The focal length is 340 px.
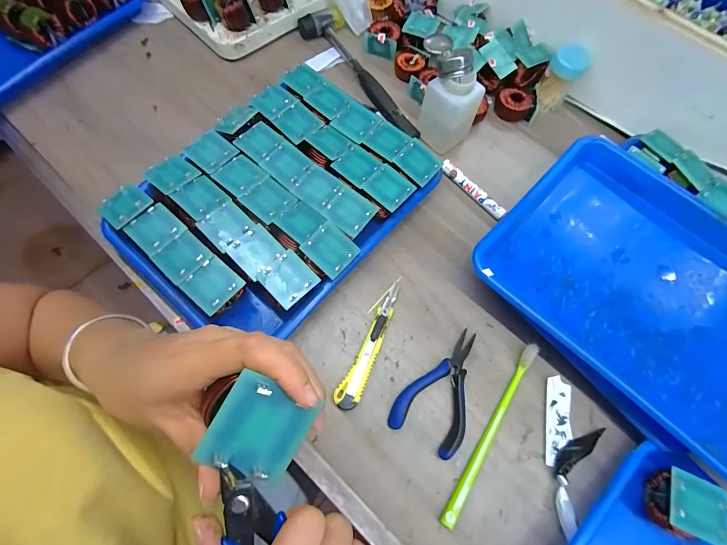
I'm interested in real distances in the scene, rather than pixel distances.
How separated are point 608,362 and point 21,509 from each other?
44.9 centimetres

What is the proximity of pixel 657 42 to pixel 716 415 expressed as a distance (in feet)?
1.36

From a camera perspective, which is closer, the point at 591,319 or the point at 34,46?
the point at 591,319

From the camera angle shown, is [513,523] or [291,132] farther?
[291,132]

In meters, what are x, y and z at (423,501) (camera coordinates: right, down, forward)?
(0.055, 0.210, 0.315)

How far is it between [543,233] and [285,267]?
0.29 metres

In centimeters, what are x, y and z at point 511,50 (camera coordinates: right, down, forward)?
(20.8, -31.1, 48.3)

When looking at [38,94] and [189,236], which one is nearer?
[189,236]

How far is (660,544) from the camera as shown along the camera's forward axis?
309 mm

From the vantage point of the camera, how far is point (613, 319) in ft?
1.17

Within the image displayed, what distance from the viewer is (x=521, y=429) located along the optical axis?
0.34 m

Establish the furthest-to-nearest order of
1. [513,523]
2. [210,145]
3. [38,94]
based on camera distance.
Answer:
[38,94] → [210,145] → [513,523]

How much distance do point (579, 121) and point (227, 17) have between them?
0.52 m

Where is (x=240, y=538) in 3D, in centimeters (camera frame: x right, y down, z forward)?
(-5.4, 11.8, 15.2)

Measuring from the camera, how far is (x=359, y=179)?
38.6 cm

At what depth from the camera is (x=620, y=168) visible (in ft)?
1.34

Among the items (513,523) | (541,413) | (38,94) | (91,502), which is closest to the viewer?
(91,502)

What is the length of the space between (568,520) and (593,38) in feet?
1.81

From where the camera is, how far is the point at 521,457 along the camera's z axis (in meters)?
0.33

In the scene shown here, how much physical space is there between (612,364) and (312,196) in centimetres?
35.0

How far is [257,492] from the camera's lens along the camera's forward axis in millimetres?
158

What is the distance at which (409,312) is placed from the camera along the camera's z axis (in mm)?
384

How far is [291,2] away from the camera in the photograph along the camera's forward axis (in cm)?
52.6
